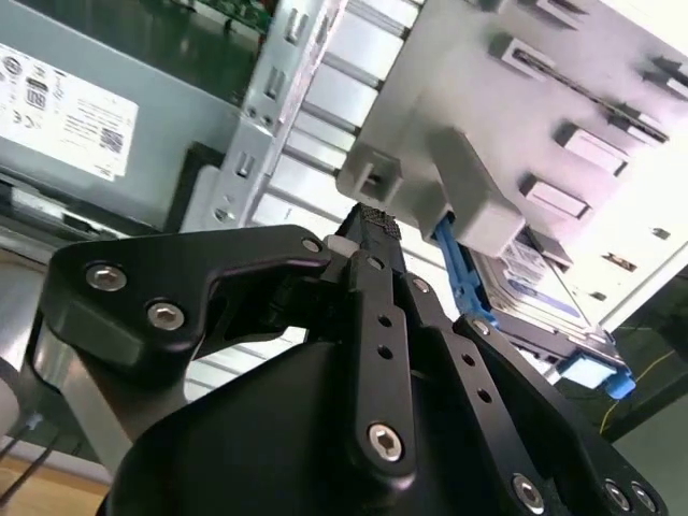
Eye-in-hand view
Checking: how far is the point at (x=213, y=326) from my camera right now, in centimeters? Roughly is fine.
about 9 cm

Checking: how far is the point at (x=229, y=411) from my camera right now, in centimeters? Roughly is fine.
about 7 cm

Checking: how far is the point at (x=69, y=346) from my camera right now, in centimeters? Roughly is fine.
about 7 cm

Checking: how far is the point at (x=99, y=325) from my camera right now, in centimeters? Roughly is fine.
about 7 cm

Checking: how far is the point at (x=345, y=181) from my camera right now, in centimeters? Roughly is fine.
about 36 cm

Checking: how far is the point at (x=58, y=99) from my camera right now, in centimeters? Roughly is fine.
about 19 cm

